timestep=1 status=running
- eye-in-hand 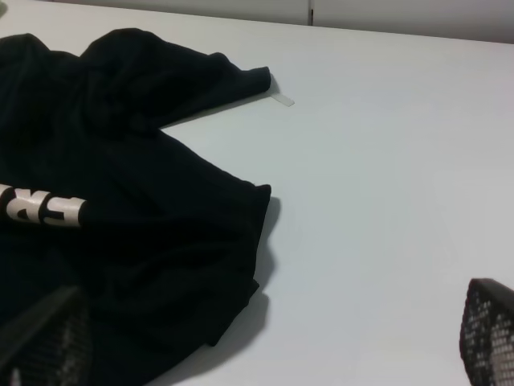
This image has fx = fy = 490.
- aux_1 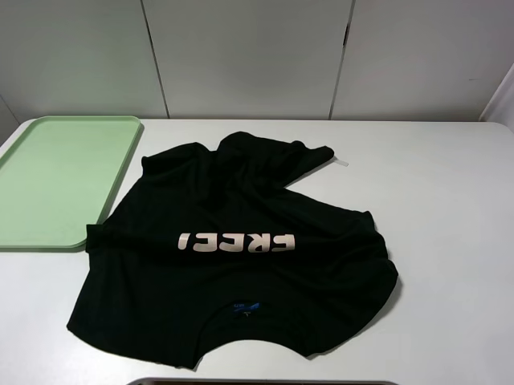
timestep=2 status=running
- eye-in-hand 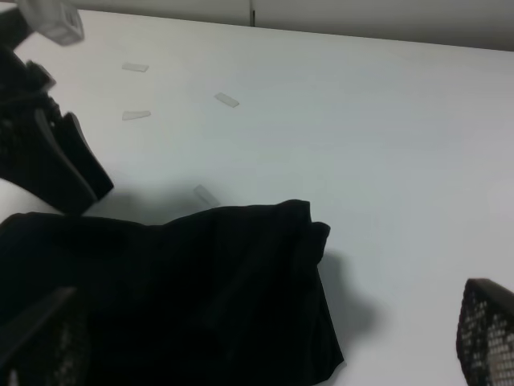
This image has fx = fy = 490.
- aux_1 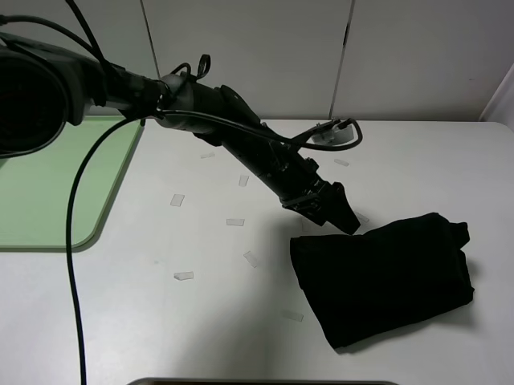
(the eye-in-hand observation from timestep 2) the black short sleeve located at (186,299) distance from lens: 0.378 metres
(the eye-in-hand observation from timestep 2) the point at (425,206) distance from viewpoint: 0.485 metres
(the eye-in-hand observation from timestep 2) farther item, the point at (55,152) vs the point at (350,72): The point at (350,72)
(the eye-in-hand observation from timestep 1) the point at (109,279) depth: 0.406 metres
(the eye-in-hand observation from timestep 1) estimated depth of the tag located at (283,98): 0.586 metres
